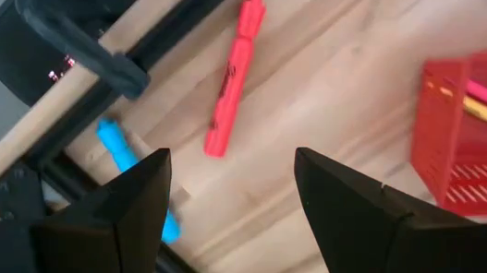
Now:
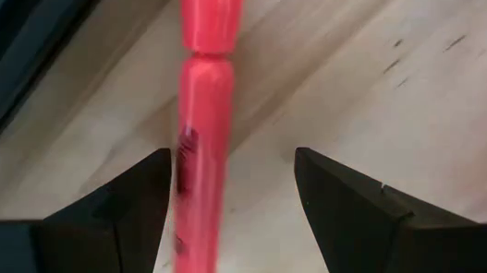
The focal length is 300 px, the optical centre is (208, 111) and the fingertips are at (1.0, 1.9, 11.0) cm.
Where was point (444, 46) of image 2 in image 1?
[352, 51]
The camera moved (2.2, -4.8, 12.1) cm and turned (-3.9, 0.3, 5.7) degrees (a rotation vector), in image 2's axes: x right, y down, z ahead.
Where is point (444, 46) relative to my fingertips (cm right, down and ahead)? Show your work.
In image 1: (352, 51)
Lens distortion: small
Without the rotation = (352, 51) rotated by (3.9, -0.3, -5.7) degrees = (345, 15)
Shift in x = 345 − 444 = -99 px
Pixels from centre = 345 − 208 = 137 px
Depth = (focal length × move right − pixels from centre × move ahead) / shift = (300 × 2.2 − 137 × 12.1) / (-99) = (660 − 1657.7) / (-99) = -997.7 / (-99) = 10.1 cm
Right of the camera ≈ 8.1 cm
Down from the camera ≈ -2.2 cm
Offset = (right, down, depth) − fingertips = (8.1, -2.2, 10.1) − (1.0, 1.9, 11.0) = (7.1, -4.1, -0.9) cm
Between the fingers? no
